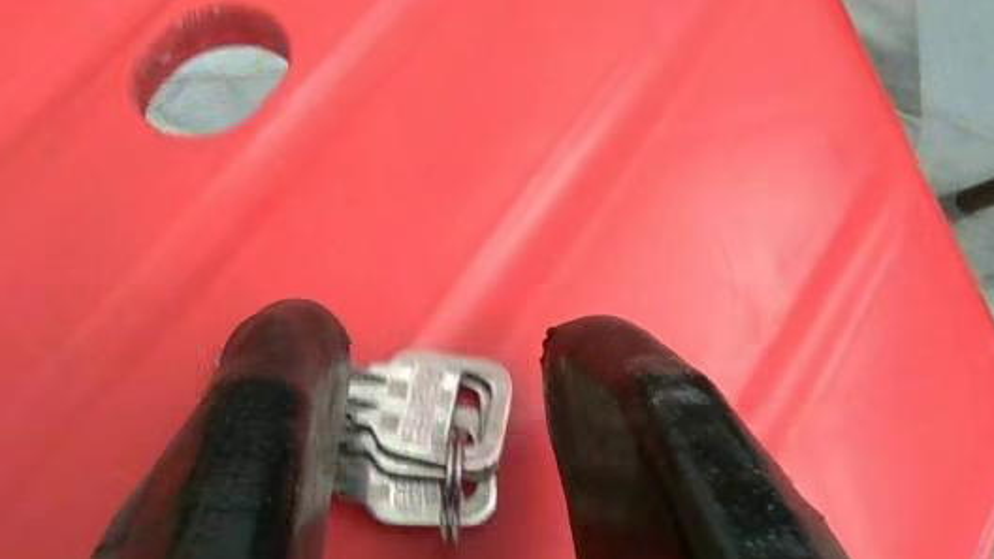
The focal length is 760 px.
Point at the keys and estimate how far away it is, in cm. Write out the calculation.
Pixel: (430, 435)
Edge pixels: (411, 525), (436, 352)
Apparent size = sqrt((436 - 411)^2 + (525 - 352)^2) = 175 px
Real size: about 2.4 cm
Distance from the camera = focal length * real size / apparent size = 760 * 2.4 / 175 = 10.4 cm
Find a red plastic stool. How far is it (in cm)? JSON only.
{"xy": [595, 147], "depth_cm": 12.9}
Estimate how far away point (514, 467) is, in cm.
11.1
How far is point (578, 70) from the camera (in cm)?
13.4
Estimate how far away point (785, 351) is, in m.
0.12
